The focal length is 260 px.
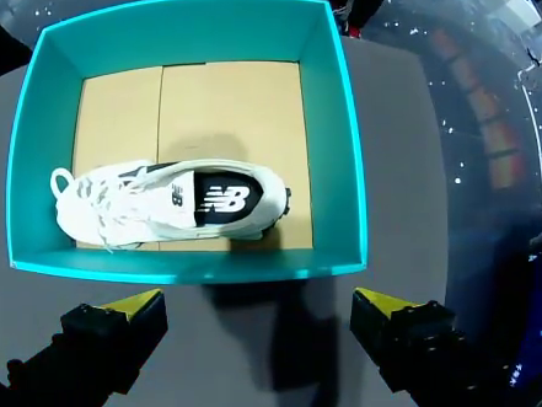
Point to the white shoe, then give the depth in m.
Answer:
[168, 204], 0.235 m

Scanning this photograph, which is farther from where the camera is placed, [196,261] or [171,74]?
[171,74]

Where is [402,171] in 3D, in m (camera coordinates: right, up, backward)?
(0.222, 0.053, -0.399)

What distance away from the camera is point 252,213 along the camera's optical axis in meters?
0.23

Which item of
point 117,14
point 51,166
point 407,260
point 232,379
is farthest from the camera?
point 407,260

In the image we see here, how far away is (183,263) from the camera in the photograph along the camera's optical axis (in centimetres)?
24.4

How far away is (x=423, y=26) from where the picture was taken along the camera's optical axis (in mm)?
1337

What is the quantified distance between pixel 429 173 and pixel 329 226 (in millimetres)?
260

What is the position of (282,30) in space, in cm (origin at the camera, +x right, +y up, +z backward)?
(1.7, 22.7, -28.8)

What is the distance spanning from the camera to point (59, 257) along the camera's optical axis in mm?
221

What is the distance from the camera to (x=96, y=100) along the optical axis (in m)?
0.32

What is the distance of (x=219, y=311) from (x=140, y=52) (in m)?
0.38

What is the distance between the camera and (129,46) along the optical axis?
0.891 feet

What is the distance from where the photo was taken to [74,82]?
0.29 meters

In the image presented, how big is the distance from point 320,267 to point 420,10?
2.23 meters

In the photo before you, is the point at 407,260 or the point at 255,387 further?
the point at 407,260

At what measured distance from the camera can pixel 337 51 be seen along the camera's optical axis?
23.7cm

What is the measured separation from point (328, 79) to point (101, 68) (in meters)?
0.34
